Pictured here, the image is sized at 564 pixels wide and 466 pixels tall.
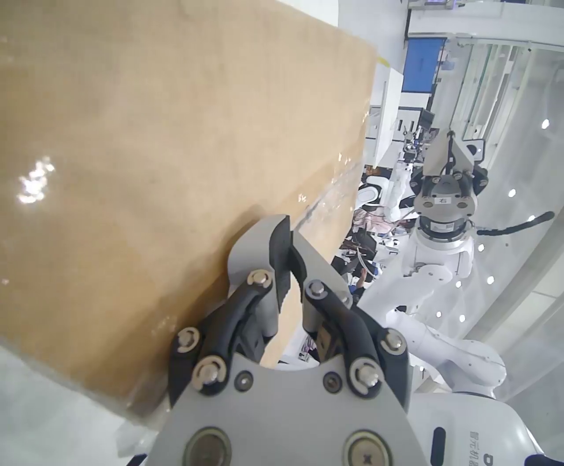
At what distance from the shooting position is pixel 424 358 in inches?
21.42

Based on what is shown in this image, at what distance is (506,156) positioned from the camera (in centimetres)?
450.4

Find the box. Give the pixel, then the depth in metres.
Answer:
[132, 154], 0.048 metres

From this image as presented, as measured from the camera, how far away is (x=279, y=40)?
0.079 metres

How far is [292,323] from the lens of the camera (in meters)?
0.217

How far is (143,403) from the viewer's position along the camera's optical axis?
0.072 meters

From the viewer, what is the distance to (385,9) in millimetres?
2936

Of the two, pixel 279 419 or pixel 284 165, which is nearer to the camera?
pixel 279 419

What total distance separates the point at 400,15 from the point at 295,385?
5991 mm

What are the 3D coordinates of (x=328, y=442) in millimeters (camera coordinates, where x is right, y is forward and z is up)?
(9, 44, -47)

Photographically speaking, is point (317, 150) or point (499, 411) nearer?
point (317, 150)

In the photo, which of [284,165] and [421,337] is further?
[421,337]

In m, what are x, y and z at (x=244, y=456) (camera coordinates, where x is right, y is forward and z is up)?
(-0.010, 0.043, -0.049)

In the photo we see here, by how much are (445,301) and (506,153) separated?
13.144ft

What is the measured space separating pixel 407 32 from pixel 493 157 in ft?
11.728

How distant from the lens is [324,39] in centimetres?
10.9

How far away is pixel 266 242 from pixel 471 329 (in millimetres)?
7765

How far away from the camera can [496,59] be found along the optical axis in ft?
12.921
